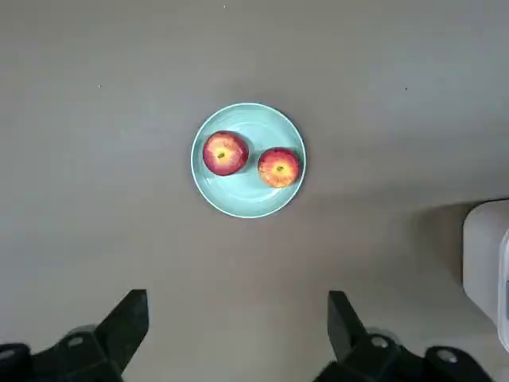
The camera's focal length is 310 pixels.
sensor-to-plate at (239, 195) distance:
0.56 metres
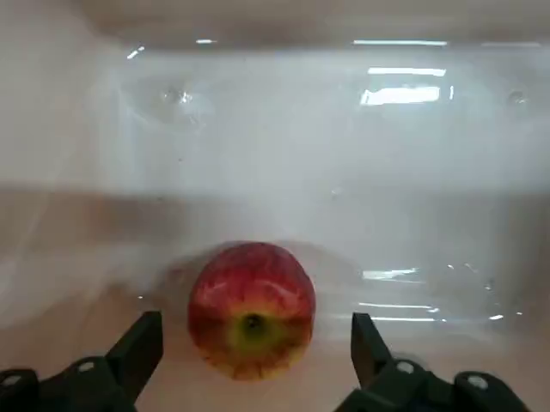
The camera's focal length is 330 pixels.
sensor-to-red apple distance:
0.16 metres
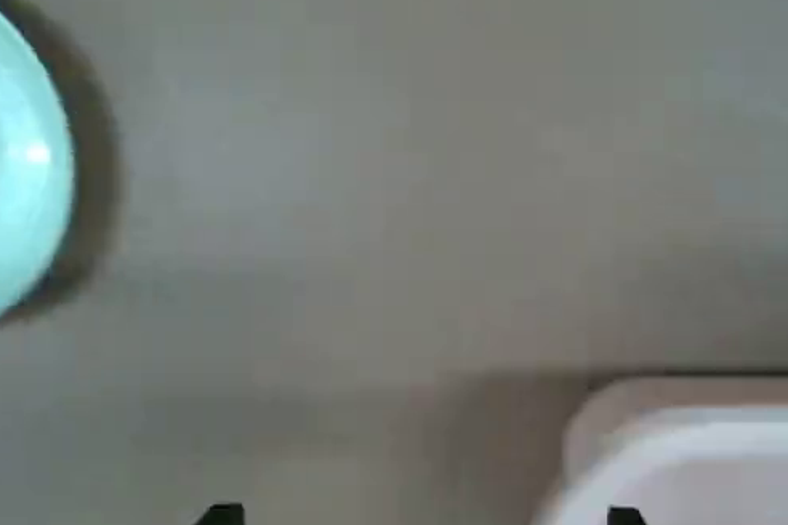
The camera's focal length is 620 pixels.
sensor-to-plate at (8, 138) distance:
0.35 metres
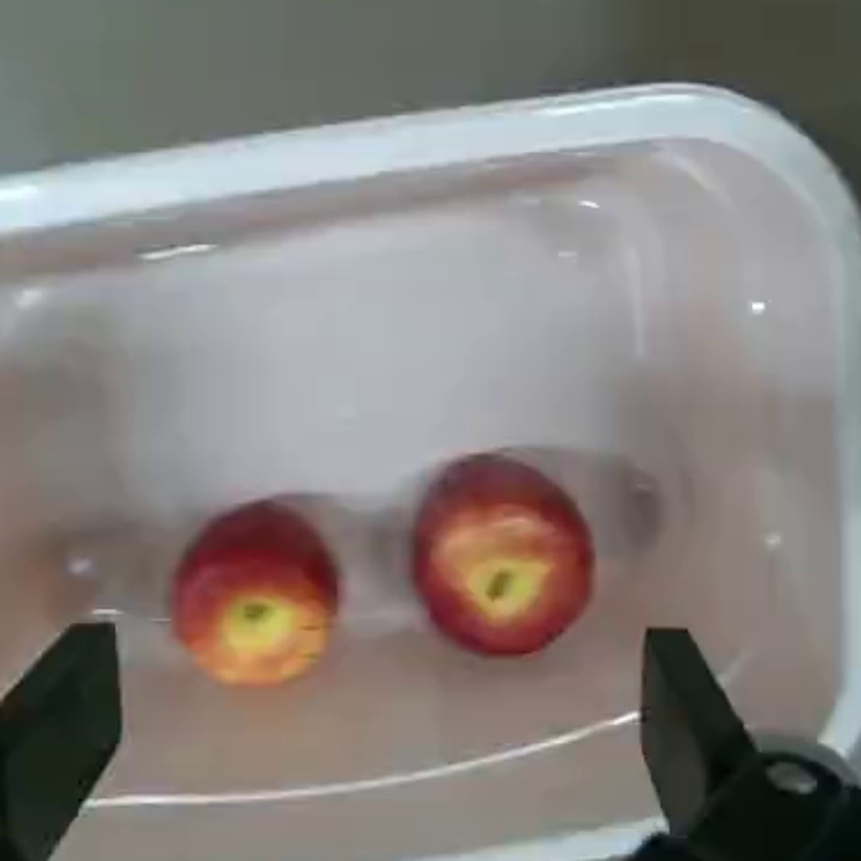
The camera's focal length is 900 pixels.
sensor-to-red apple at (504, 545) distance:
0.36 metres
